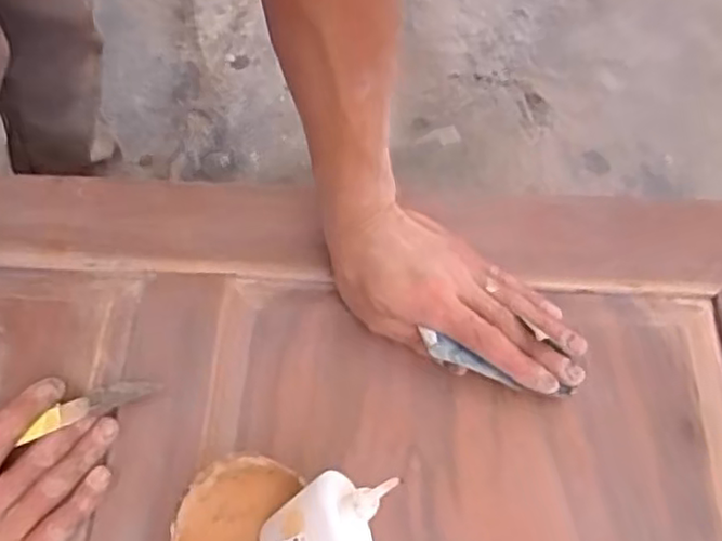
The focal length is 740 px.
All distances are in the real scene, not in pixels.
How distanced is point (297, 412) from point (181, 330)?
101 mm

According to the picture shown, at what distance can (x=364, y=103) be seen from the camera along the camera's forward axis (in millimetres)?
443

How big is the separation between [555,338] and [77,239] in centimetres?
34.6

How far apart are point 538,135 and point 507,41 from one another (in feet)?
0.697

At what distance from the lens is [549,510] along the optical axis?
17.92 inches

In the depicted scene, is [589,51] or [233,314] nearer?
[233,314]

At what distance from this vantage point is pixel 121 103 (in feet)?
3.795

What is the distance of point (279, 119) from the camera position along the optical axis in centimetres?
113.6

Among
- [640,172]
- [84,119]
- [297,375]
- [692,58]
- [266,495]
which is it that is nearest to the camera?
[266,495]

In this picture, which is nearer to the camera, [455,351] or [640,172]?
[455,351]

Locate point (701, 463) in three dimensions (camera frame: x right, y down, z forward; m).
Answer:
(0.211, 0.119, 0.474)

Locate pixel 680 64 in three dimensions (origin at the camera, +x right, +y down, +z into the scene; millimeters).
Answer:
(520, -337, 1221)

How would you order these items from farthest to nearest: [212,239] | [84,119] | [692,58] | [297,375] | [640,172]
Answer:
[692,58], [640,172], [84,119], [212,239], [297,375]

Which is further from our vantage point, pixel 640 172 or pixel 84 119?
pixel 640 172

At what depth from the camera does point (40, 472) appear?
44.7cm

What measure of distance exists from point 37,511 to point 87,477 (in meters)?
0.033

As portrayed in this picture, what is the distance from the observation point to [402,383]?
0.491m

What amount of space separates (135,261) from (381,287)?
185 millimetres

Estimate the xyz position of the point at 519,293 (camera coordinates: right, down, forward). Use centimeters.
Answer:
(10.5, 1.5, 50.0)

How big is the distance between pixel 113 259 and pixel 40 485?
165 millimetres

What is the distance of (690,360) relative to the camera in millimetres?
500

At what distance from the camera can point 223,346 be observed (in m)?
0.501

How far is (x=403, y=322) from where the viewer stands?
483 millimetres
